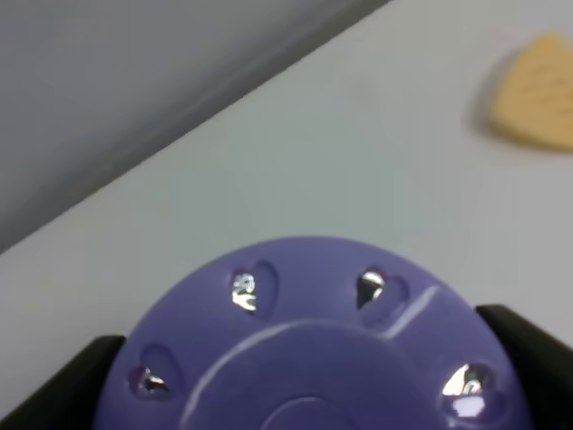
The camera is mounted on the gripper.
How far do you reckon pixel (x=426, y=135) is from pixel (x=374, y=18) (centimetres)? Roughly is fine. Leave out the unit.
7
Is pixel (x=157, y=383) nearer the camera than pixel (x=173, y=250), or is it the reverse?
pixel (x=157, y=383)
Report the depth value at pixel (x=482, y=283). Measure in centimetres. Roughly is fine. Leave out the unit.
23
